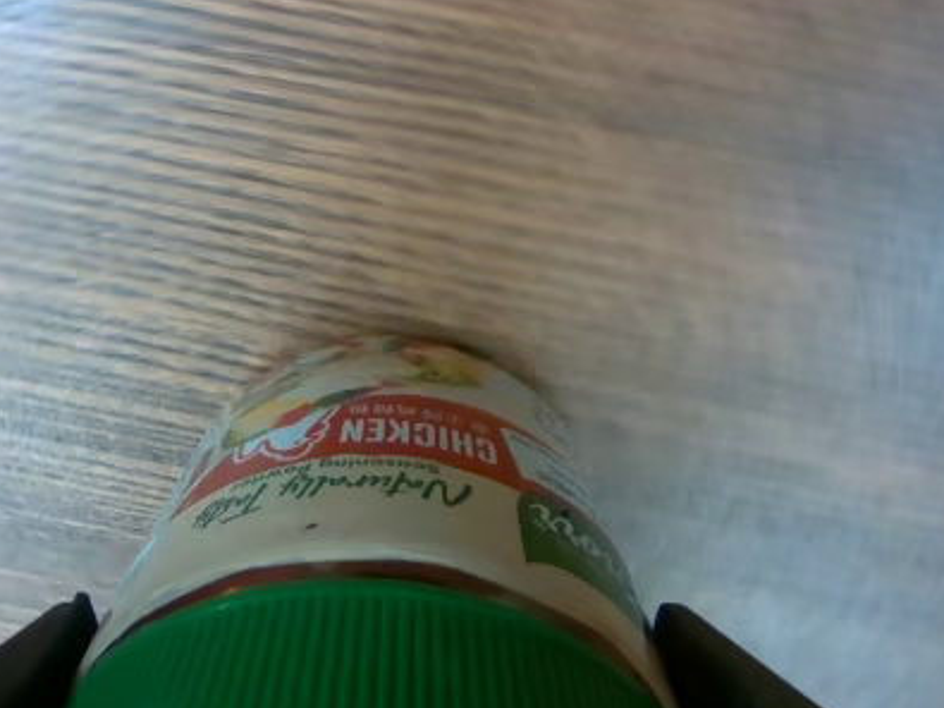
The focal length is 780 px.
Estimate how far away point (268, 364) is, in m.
0.129
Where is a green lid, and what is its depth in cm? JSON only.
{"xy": [321, 682], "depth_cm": 5.7}
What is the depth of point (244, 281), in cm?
12.3
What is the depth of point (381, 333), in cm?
12.5
